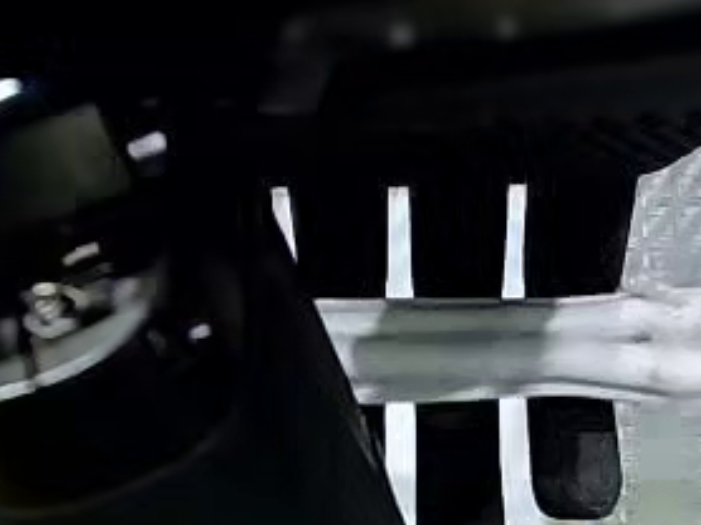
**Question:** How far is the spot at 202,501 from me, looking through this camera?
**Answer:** Somewhere near 65mm.

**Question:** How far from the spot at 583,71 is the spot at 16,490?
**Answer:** Approximately 54mm.

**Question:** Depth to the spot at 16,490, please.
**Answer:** That's 62mm.

